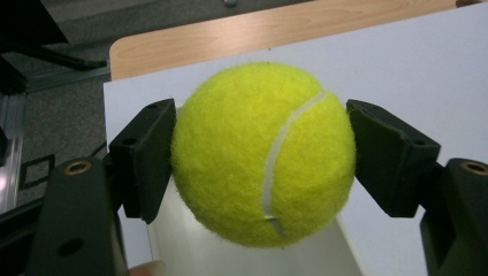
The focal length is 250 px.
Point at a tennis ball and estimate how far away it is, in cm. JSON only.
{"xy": [262, 151], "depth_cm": 6.0}
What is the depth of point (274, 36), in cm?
36.2
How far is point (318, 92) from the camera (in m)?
0.071
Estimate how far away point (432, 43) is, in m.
0.325
